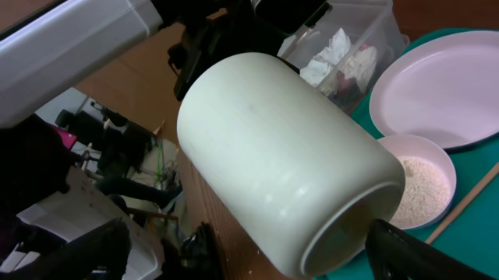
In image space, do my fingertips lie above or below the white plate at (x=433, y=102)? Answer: below
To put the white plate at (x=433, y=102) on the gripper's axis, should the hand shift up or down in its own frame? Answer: down
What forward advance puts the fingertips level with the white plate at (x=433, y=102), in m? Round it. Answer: 0.27m
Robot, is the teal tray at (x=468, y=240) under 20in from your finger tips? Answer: yes
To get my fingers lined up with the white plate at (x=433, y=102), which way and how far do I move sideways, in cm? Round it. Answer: 26cm to the right
